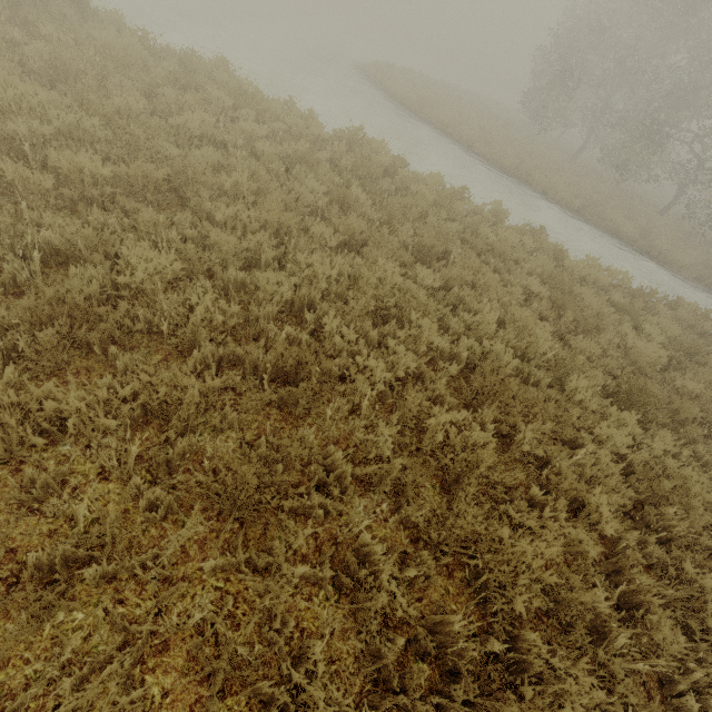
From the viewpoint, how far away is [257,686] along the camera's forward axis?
2092mm

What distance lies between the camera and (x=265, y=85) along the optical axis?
42.6 ft

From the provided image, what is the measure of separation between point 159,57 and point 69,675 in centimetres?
1316

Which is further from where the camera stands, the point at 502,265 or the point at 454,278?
the point at 502,265

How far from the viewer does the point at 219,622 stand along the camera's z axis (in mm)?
2352

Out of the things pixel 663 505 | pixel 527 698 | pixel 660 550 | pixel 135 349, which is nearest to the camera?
pixel 527 698

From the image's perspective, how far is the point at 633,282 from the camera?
39.6 ft

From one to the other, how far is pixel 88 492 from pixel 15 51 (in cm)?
945

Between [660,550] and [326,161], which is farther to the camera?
[326,161]

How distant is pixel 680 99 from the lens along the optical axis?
63.3 feet

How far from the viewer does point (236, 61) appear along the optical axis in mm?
13961

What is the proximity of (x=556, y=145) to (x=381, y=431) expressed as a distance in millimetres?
33388

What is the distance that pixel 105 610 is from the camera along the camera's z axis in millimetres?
2279

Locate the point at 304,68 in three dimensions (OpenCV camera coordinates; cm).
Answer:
(-252, -1399, 1731)

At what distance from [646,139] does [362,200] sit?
19910 mm

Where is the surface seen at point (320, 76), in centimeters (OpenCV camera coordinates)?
(-171, -1367, 1739)

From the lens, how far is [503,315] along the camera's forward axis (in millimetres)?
6191

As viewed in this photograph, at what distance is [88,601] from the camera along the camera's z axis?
7.48ft

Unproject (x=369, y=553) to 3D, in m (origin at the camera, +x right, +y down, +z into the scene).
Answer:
(0.11, 1.60, 2.88)

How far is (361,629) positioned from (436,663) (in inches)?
28.1

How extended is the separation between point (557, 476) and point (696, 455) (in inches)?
136

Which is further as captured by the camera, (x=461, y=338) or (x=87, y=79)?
(x=87, y=79)

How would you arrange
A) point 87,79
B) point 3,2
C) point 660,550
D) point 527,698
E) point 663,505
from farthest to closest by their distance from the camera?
point 3,2, point 87,79, point 663,505, point 660,550, point 527,698
